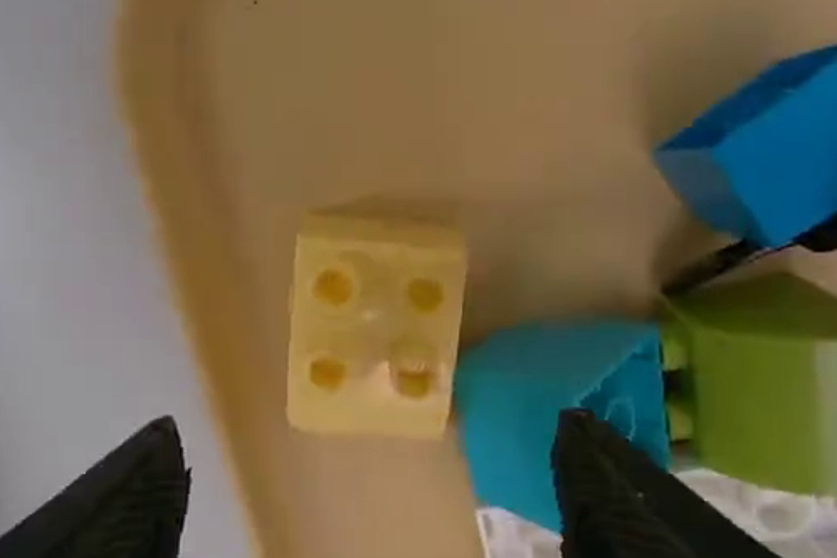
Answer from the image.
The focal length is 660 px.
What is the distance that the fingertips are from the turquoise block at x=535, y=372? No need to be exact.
From the fingertips, the distance to the turquoise block at x=535, y=372 comes to 5 cm.
